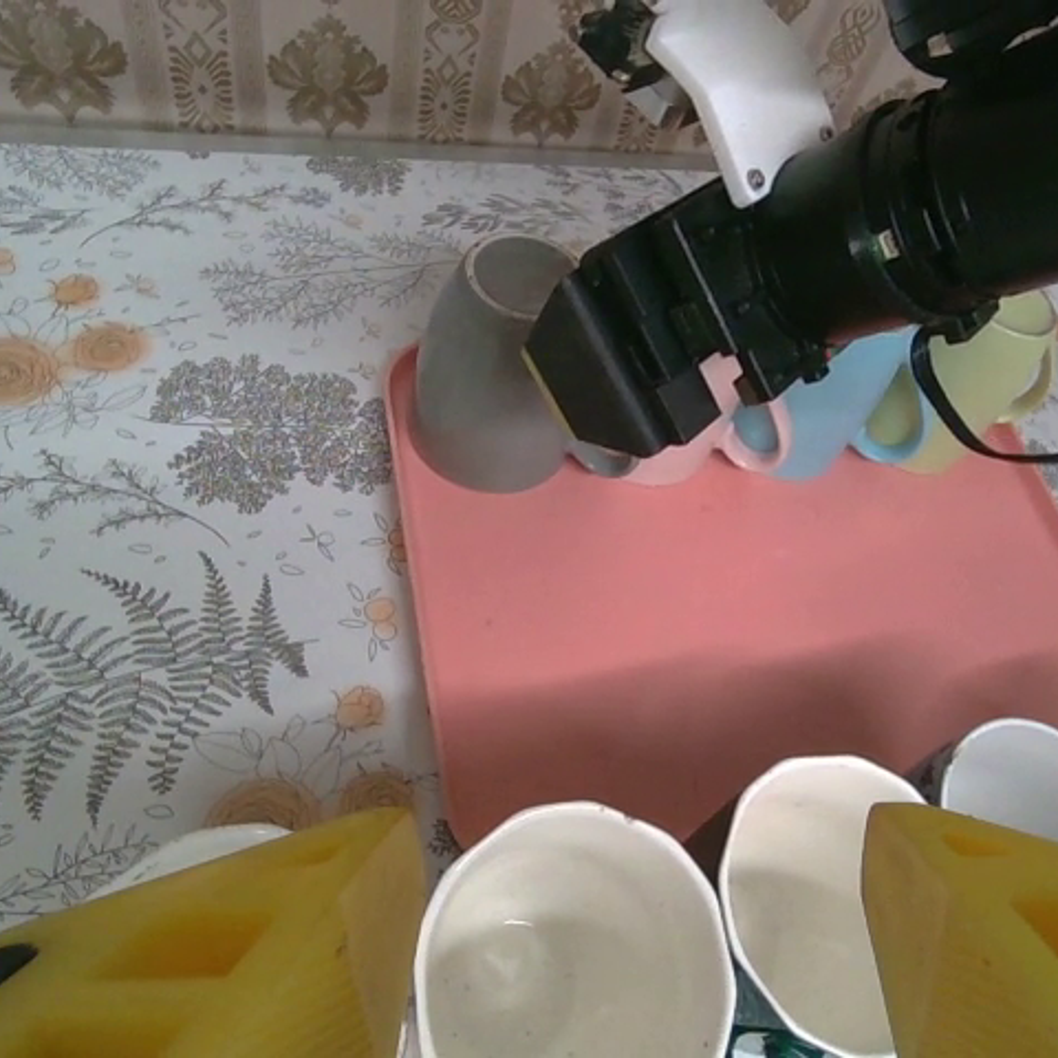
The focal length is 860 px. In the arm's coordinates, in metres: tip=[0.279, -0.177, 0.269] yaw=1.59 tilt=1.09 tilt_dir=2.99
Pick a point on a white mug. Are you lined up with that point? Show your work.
White mug: at (571, 931)
Going straight down, the gripper lands at: (427, 1030)
Gap right in the image: about 0.046 m
Gap up in the image: about 0.030 m
Image right, in the arm's axes = (cos(yaw), sin(yaw)) = (cos(1.59), sin(1.59)) = (-0.019, 1.000)
Image up, in the arm's axes = (-sin(yaw), cos(yaw)) = (-1.000, -0.019)
Move = gap right * image right + gap up * image up = 0.046 * (-0.019, 1.000) + 0.030 * (-1.000, -0.019) = (-0.031, 0.045) m
New position = tip + move = (0.279, -0.177) + (-0.031, 0.045) = (0.248, -0.132) m
Length of the move = sqrt((-0.031)^2 + 0.045^2) = 0.055 m
Lined up (within 0.02 m)? 0.055 >= 0.02, so no
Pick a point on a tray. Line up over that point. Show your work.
Tray: at (635, 644)
Going straight down, the gripper lands at: (427, 1030)
Gap right in the image: about 0.077 m
Gap up in the image: about 0.156 m
Image right, in the arm's axes = (cos(yaw), sin(yaw)) = (cos(1.59), sin(1.59)) = (-0.019, 1.000)
Image up, in the arm's axes = (-sin(yaw), cos(yaw)) = (-1.000, -0.019)
Move = gap right * image right + gap up * image up = 0.077 * (-0.019, 1.000) + 0.156 * (-1.000, -0.019) = (-0.157, 0.074) m
New position = tip + move = (0.279, -0.177) + (-0.157, 0.074) = (0.122, -0.103) m
Length of the move = sqrt((-0.157)^2 + 0.074^2) = 0.174 m
Already lined up (within 0.02 m)? 0.174 >= 0.02, so no
